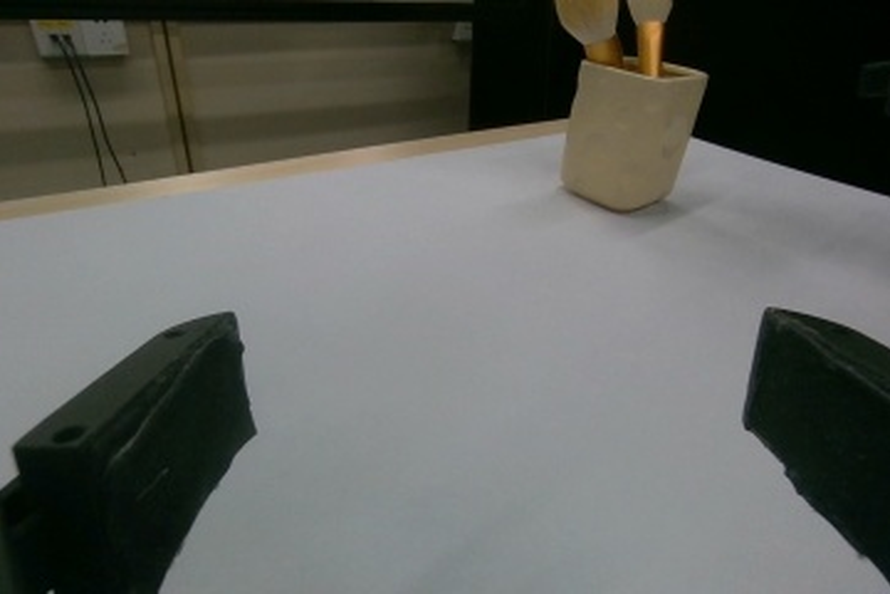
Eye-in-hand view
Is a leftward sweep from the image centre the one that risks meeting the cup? No.
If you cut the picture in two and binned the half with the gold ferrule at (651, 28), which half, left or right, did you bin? Right.
